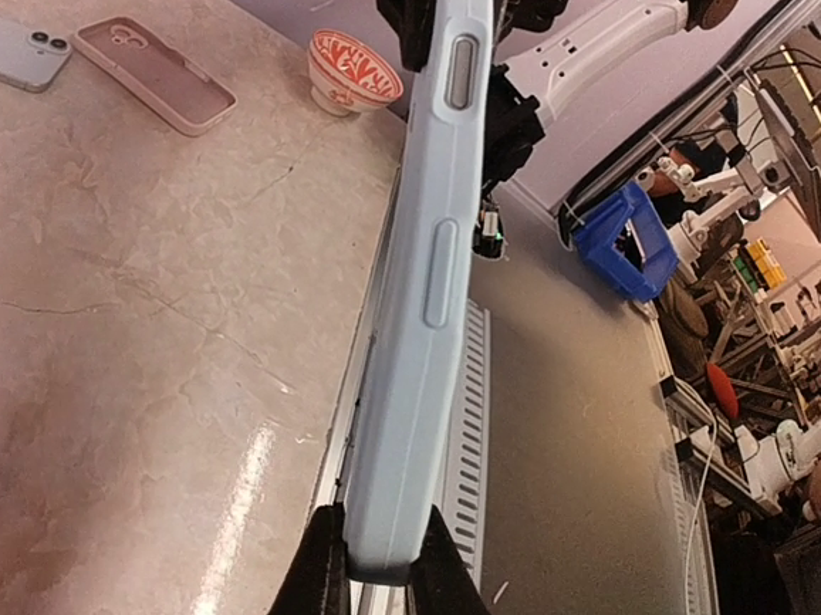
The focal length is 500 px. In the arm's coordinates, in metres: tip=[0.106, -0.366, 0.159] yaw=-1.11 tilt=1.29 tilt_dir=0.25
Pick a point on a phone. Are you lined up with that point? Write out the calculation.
Phone: at (20, 56)
Where the gripper would land if lowered vertically: (175, 585)
Offset right in the image ≈ -0.216 m
Offset up in the image ≈ 0.294 m
Image right, in the arm's axes = (cos(yaw), sin(yaw)) = (cos(-1.11), sin(-1.11)) = (0.445, -0.896)
Image up, in the arm's axes = (-sin(yaw), cos(yaw)) = (0.896, 0.445)
Move = offset right * image right + offset up * image up = -0.216 * (0.445, -0.896) + 0.294 * (0.896, 0.445) = (0.167, 0.324) m
Goal = tip + move = (0.106, -0.366) + (0.167, 0.324) = (0.273, -0.042) m
Length of the move = sqrt(0.167^2 + 0.324^2) = 0.365 m
Lined up (within 0.02 m)? 0.365 >= 0.02, so no
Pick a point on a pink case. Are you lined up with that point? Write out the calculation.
Pink case: at (156, 73)
Where the gripper would land if lowered vertically: (175, 585)
Offset right in the image ≈ -0.115 m
Offset up in the image ≈ 0.357 m
Image right, in the arm's axes = (cos(yaw), sin(yaw)) = (cos(-1.11), sin(-1.11)) = (0.445, -0.896)
Image up, in the arm's axes = (-sin(yaw), cos(yaw)) = (0.896, 0.445)
Move = offset right * image right + offset up * image up = -0.115 * (0.445, -0.896) + 0.357 * (0.896, 0.445) = (0.269, 0.262) m
Goal = tip + move = (0.106, -0.366) + (0.269, 0.262) = (0.375, -0.104) m
Length of the move = sqrt(0.269^2 + 0.262^2) = 0.376 m
Lined up (within 0.02 m)? 0.376 >= 0.02, so no
